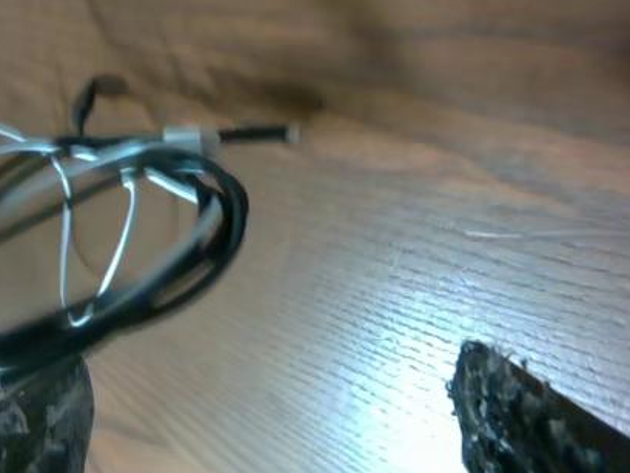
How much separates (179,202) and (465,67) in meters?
0.156

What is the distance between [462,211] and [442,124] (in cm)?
3.2

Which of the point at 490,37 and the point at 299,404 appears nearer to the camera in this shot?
the point at 490,37

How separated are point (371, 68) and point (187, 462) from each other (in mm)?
233

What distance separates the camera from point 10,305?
38.9cm

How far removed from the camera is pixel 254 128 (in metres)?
0.227

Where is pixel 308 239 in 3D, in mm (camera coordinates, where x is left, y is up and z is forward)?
(3, -1, 218)

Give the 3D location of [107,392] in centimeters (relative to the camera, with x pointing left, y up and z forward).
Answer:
(13.8, -10.4, 32.1)

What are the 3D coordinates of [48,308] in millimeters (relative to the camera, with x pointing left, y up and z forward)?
(198, -54, 352)

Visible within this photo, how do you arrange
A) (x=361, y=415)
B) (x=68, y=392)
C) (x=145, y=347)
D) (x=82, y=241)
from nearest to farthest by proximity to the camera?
1. (x=68, y=392)
2. (x=361, y=415)
3. (x=145, y=347)
4. (x=82, y=241)

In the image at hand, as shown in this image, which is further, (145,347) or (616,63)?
(145,347)

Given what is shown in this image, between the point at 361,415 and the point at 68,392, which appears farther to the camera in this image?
the point at 361,415

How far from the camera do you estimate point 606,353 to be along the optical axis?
0.535ft

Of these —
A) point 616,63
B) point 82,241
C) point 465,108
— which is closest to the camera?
point 616,63

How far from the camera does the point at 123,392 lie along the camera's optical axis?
0.309 meters

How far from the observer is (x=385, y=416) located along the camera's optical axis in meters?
0.208

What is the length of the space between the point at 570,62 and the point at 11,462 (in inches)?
6.81

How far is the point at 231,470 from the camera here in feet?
0.860

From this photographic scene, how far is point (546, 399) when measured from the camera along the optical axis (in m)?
0.077

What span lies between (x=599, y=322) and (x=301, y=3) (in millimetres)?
160

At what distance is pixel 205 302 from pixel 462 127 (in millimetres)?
153

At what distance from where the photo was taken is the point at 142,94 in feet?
0.879

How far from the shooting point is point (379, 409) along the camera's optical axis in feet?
0.686
